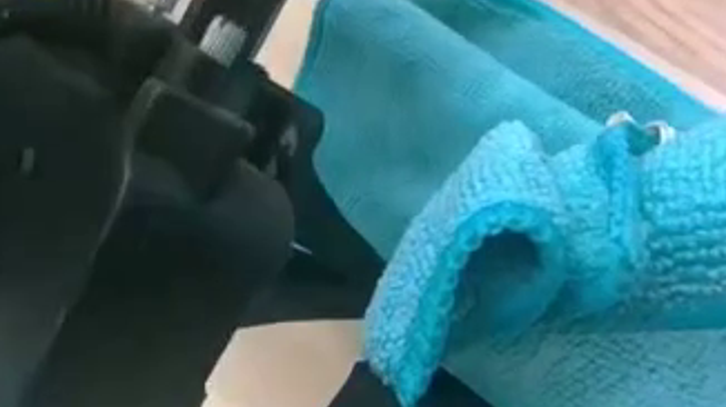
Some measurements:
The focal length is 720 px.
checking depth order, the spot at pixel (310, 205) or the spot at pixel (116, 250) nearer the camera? the spot at pixel (116, 250)
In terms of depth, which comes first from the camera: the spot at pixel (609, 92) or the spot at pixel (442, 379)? the spot at pixel (442, 379)
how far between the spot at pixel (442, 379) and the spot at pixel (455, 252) 1.7 cm
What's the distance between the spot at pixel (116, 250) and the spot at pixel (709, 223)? 8.0 cm
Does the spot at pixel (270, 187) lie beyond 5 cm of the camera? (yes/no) yes
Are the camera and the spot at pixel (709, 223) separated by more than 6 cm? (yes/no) yes
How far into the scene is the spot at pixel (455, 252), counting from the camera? 10.0 cm
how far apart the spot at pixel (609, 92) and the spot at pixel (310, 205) 8.7 cm
